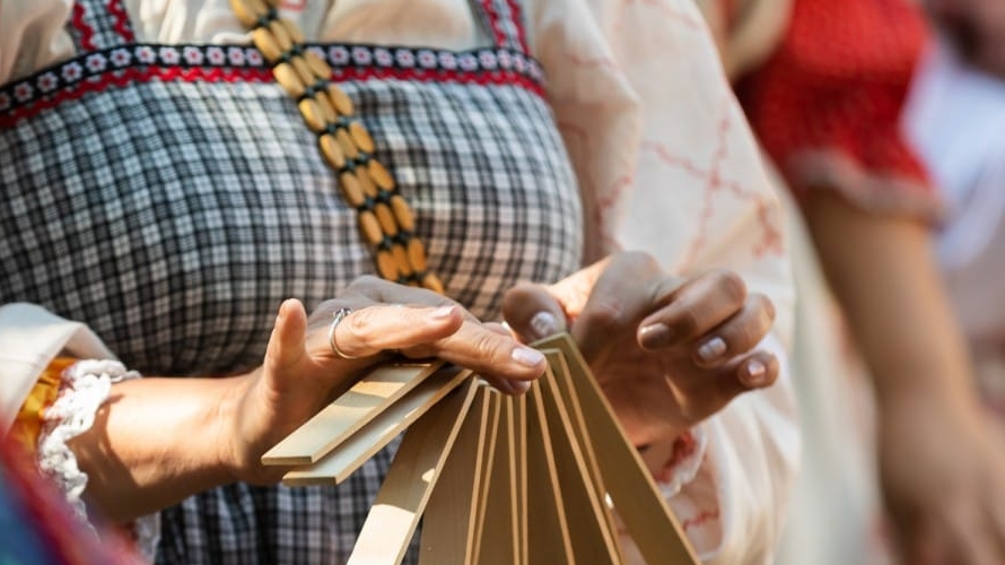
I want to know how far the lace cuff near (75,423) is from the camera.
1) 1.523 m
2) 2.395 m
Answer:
1
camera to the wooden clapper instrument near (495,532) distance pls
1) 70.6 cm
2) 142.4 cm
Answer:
2
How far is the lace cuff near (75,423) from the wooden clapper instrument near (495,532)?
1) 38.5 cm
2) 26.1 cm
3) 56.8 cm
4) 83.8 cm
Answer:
2
